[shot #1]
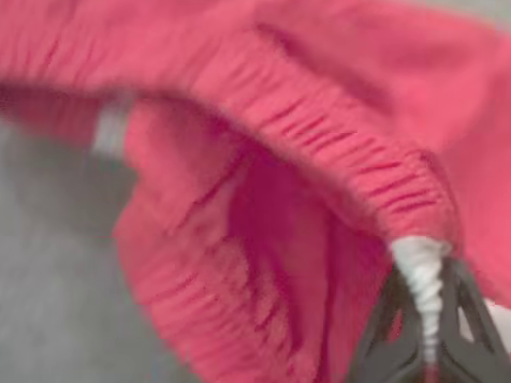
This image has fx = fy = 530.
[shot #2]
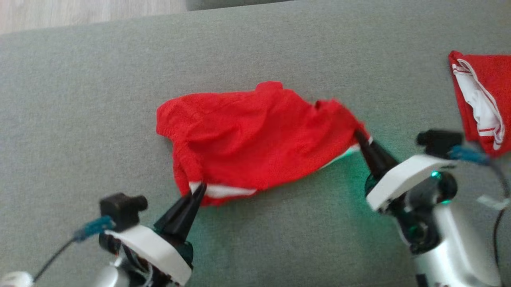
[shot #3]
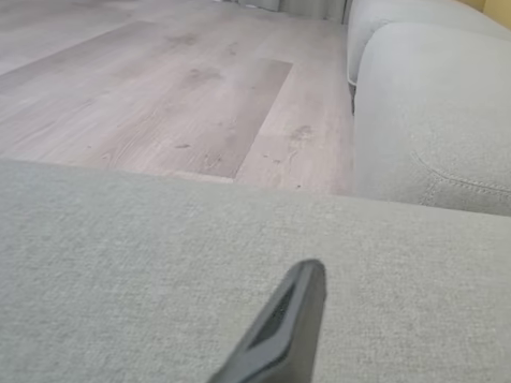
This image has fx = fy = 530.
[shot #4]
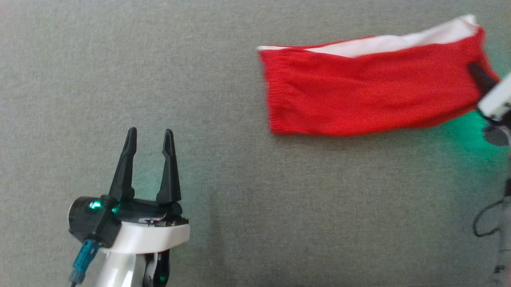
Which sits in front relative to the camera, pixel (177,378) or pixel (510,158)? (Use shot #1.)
Of pixel (177,378) and pixel (510,158), the camera is closer to pixel (177,378).

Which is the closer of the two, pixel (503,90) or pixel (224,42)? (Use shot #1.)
Weighing pixel (503,90) against pixel (224,42) for camera distance, the nearer is pixel (224,42).

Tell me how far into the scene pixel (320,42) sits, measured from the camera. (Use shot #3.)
The camera is separated from pixel (320,42) by 283.1 cm.

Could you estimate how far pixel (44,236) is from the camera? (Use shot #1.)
The camera sees pixel (44,236) at a depth of 17.8 cm.

